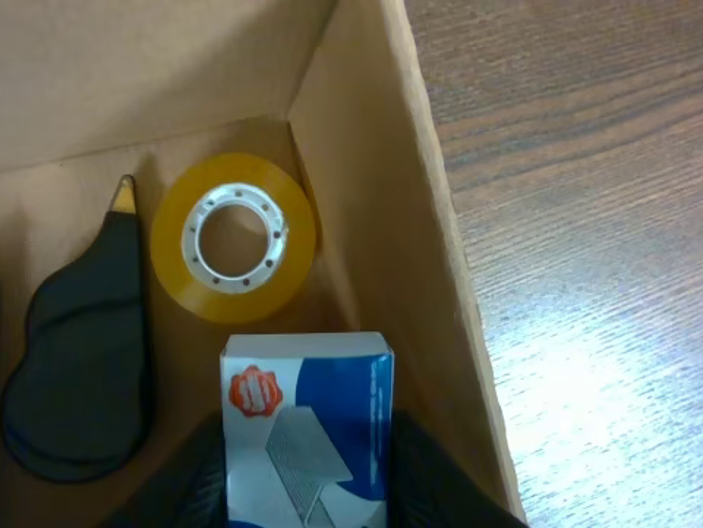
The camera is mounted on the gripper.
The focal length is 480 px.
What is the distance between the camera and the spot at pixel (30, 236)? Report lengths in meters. 0.158
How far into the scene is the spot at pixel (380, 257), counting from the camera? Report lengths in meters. 0.126
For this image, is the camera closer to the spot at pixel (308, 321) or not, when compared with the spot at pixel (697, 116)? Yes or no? yes
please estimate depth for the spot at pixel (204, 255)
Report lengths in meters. 0.163
